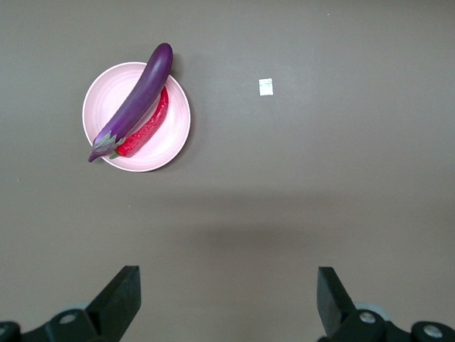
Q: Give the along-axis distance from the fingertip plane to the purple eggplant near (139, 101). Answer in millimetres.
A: 355 millimetres
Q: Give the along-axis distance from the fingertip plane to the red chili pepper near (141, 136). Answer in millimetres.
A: 393 millimetres
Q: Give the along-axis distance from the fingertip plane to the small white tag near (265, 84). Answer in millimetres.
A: 414 millimetres
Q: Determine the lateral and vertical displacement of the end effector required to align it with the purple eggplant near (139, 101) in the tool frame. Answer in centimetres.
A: left by 18 centimetres and up by 13 centimetres
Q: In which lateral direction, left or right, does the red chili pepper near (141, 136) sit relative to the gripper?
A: left
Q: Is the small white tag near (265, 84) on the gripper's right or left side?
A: right
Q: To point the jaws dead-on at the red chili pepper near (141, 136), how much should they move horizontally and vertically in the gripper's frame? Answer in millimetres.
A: left by 189 millimetres and up by 69 millimetres
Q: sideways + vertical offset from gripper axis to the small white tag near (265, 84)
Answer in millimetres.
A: right by 39 millimetres and up by 167 millimetres
